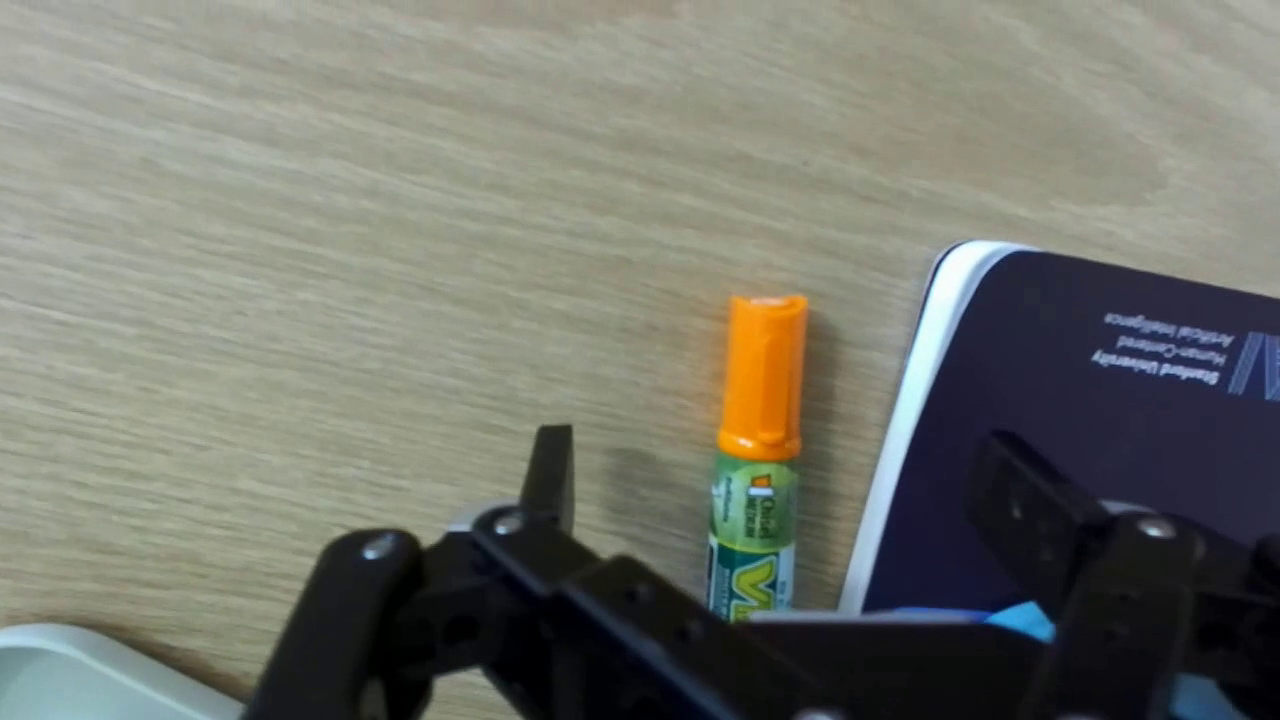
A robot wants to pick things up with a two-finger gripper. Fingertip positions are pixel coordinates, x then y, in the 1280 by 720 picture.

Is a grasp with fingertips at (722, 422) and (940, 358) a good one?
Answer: No

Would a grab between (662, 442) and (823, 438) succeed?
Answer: Yes

